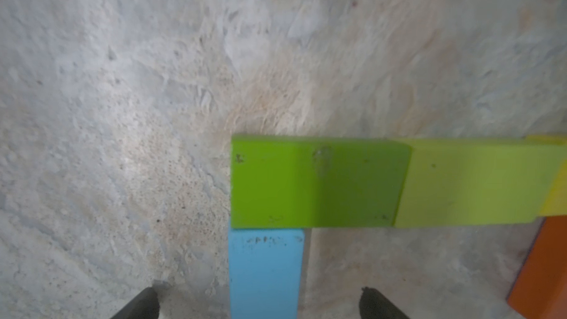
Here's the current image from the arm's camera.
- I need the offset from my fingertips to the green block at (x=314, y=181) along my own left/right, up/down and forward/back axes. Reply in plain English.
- 20 mm to the right, 53 mm up and 4 mm forward from the fingertips.
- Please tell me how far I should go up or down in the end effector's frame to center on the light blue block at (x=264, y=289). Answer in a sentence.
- Moving 10 mm up aligns it.
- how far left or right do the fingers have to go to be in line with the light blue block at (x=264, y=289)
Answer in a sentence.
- It's 2 mm to the right.
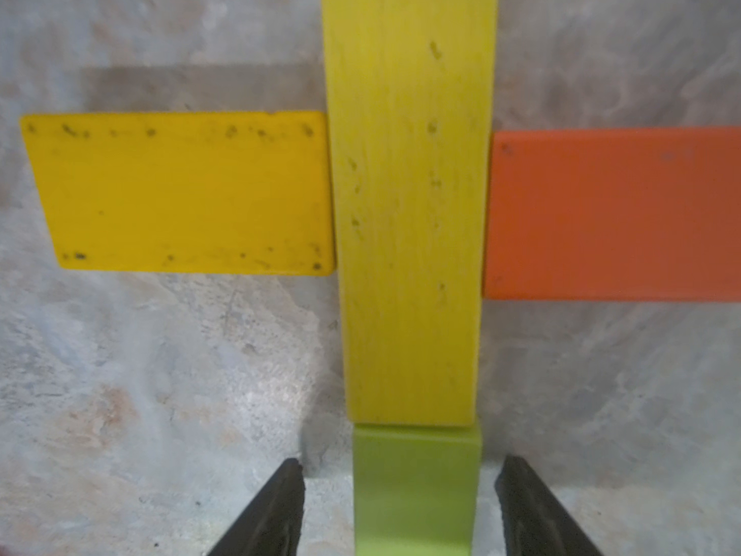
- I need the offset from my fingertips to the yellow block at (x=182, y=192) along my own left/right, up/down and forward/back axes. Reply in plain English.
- 44 mm to the left, 72 mm up and 5 mm forward from the fingertips.
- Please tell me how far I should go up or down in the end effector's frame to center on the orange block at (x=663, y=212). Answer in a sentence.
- Moving 70 mm up aligns it.
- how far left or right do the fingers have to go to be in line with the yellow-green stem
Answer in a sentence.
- It's 3 mm to the right.
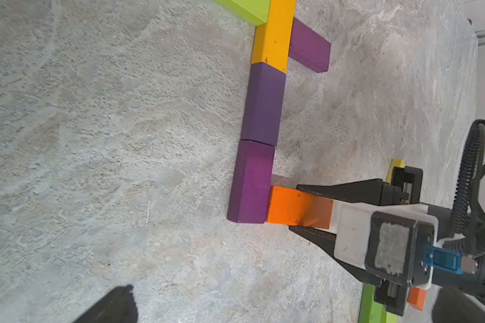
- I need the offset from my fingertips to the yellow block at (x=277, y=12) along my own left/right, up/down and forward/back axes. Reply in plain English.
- 8 mm to the left, 44 mm up and 212 mm forward from the fingertips.
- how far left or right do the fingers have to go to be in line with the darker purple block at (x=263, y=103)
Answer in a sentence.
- It's 19 mm to the left.
